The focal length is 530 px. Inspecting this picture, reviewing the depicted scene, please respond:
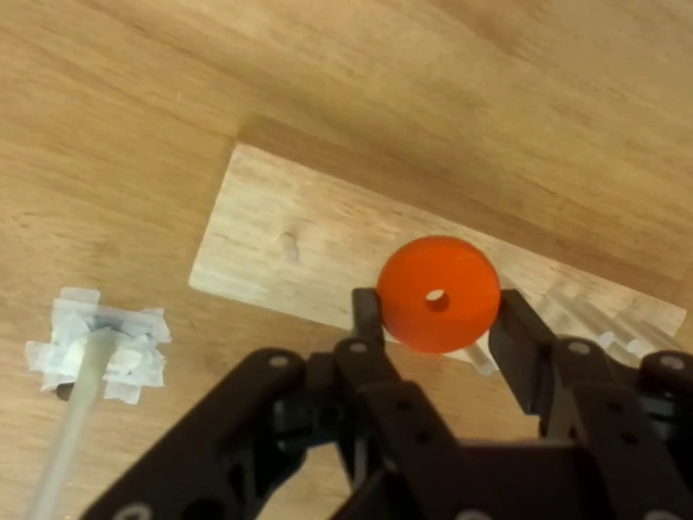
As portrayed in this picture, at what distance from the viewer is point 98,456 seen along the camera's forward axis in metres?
0.21

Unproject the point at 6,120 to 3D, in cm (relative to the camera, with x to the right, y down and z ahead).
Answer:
(-10.3, -4.2, 16.0)

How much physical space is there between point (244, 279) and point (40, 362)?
0.08 m

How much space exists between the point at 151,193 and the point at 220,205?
2.5cm

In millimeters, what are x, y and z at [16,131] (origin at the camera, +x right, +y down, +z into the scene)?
(-101, -39, 161)

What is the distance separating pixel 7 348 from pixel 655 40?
0.859 feet

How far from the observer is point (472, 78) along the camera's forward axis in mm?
188

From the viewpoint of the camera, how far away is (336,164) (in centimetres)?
18.9

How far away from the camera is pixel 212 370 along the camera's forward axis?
21.1 centimetres

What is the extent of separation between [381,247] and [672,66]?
0.429 feet

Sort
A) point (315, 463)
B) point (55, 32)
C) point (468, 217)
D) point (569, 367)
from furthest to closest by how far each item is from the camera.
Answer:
point (315, 463) > point (468, 217) > point (55, 32) > point (569, 367)

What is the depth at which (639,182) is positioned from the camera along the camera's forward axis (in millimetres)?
223

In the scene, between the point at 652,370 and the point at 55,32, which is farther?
the point at 55,32

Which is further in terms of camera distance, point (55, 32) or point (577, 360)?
point (55, 32)

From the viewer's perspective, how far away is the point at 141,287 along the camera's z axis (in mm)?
190

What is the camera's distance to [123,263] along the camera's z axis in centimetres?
18.5

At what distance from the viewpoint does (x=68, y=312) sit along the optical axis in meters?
0.19
